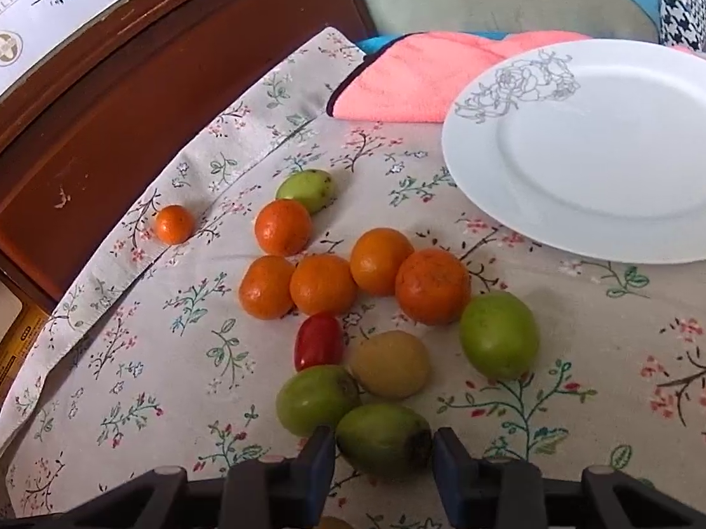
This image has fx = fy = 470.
For a person standing opposite the camera and facing it, which side of the red tomato at [321, 337] is the green fruit at [498, 322] on from their point of view, left or right? Left
Does the green fruit at [498, 322] sit sideways between the red tomato at [321, 337] and the image's right edge? Yes
